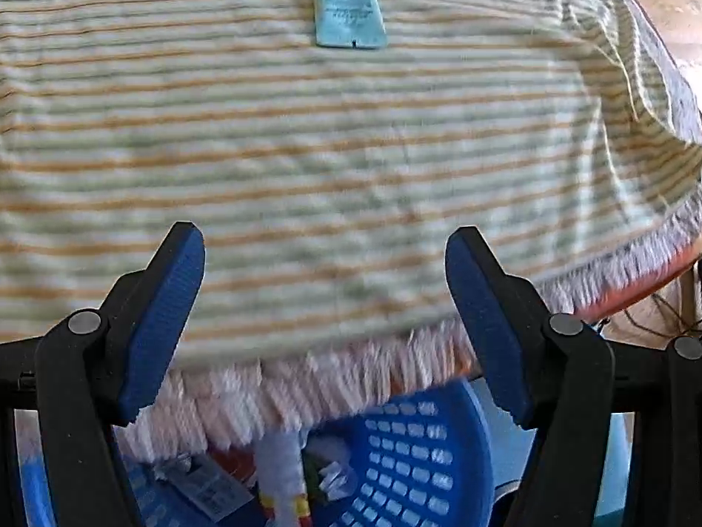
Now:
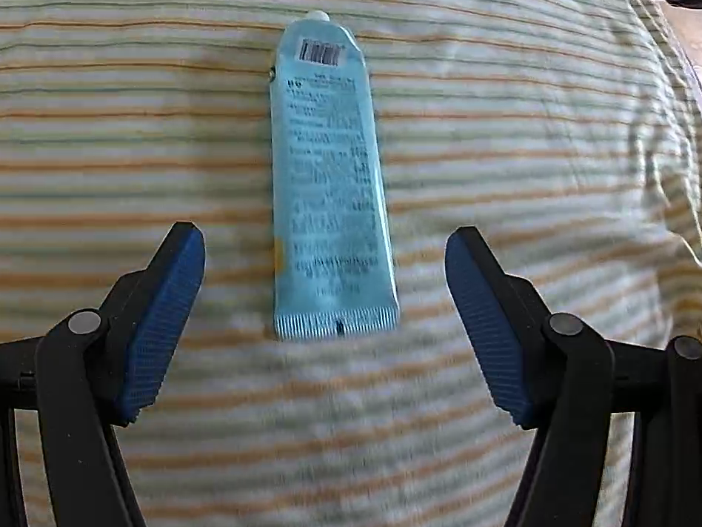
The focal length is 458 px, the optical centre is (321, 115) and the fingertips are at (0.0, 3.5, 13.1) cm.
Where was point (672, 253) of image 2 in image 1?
[588, 53]
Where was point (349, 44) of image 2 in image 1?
out of view
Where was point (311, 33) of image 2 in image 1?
out of view
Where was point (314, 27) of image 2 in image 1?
out of view
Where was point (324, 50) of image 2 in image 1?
out of view
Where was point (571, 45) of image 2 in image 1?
out of view
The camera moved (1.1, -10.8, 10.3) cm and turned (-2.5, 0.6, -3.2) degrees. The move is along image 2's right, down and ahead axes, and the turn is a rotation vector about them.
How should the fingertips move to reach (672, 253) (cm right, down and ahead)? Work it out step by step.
Same point in image 1: (588, 53)
Lens distortion: too large to triangulate
Depth: about 16.3 cm
Right of the camera: about 16.7 cm
Down from the camera: about 6.6 cm
From the fingertips = (right, down, depth) - fingertips = (16.7, 6.6, 16.3) - (0.0, 3.5, 13.1) = (16.7, 3.1, 3.2) cm
Would closing now pinch that exact spot? no
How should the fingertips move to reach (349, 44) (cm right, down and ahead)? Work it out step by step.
Same point in image 1: out of view, so can't triangulate
Depth: about 15.8 cm
Right of the camera = (x - centre x) * depth / focal length = (349 - 321) * 15.8 / 458 = 1.0 cm
Down from the camera = (y - centre y) * depth / focal length = (44 - 115) * 15.8 / 458 = -2.4 cm
From the fingertips = (right, down, depth) - fingertips = (1.0, -2.4, 15.8) - (0.0, 3.5, 13.1) = (1.0, -5.9, 2.7) cm
Would closing now pinch that exact spot? no
